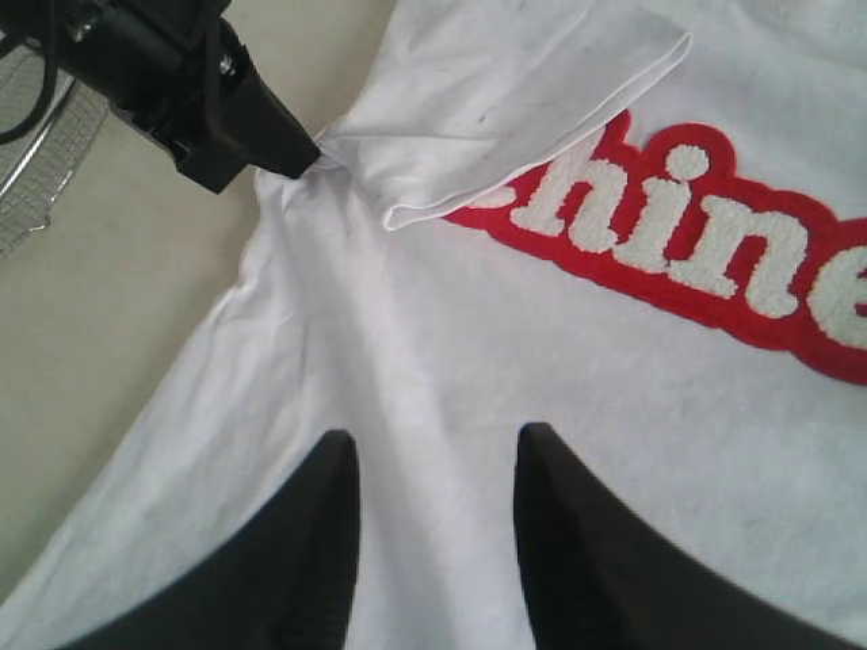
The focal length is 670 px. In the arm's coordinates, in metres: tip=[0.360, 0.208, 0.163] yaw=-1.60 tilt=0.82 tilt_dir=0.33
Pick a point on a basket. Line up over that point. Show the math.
Basket: at (41, 178)
Going straight down, the gripper lands at: (571, 536)
Error right in the image ≈ -0.315 m
Error up in the image ≈ 0.217 m
Image right, in the arm's axes = (cos(yaw), sin(yaw)) = (cos(-1.60), sin(-1.60)) = (-0.029, -1.000)
Image up, in the arm's axes = (-sin(yaw), cos(yaw)) = (1.000, -0.029)
Move = error right × image right + error up × image up = -0.315 × (-0.029, -1.000) + 0.217 × (1.000, -0.029) = (0.226, 0.309) m
Goal = tip + move = (0.360, 0.208) + (0.226, 0.309) = (0.586, 0.517) m
Distance to move = √(0.226² + 0.309²) = 0.383 m
Lined up to begin with (within 0.02 m)? 0.383 ≥ 0.02, so no
